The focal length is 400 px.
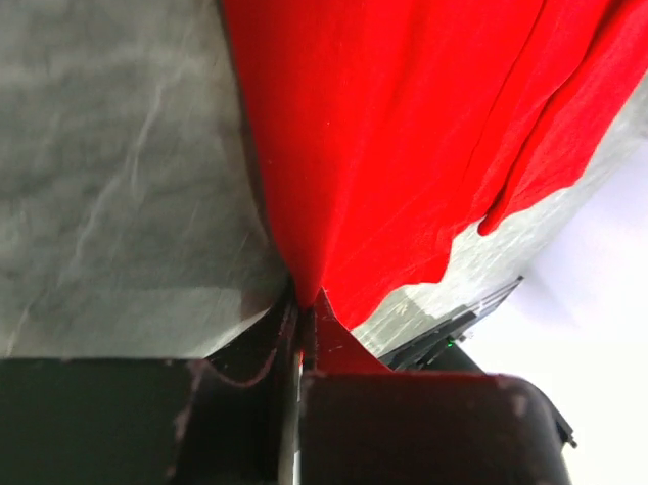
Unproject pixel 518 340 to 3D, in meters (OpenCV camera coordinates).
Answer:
(0.329, 0.166, 0.673)

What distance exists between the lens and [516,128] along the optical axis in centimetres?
18.1

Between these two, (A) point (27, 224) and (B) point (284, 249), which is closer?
(A) point (27, 224)

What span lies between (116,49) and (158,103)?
0.011m

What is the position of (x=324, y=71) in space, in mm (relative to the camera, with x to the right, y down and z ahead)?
(0, -35, 83)

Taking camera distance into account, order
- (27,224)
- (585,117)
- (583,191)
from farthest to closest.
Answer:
(583,191)
(585,117)
(27,224)

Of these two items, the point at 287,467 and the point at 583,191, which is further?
the point at 583,191

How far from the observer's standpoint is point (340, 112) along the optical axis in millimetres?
92

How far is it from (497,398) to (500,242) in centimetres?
35.2

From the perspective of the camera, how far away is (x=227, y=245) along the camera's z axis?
109 millimetres

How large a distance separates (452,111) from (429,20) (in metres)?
0.044

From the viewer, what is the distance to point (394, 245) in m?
0.185

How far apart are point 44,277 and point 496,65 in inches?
5.69

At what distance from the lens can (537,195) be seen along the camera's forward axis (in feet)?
0.938

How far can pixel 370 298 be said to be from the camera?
210 mm

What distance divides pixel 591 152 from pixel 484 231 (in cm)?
10.5

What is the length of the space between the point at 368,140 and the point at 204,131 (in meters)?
0.050

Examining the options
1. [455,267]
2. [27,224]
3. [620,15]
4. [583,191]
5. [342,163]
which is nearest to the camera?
[27,224]

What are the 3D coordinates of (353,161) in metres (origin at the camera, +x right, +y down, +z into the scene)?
(0.008, -0.022, 0.107)

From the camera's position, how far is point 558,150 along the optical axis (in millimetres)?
241

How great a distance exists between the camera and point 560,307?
2.046 feet

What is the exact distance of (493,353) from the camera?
705mm
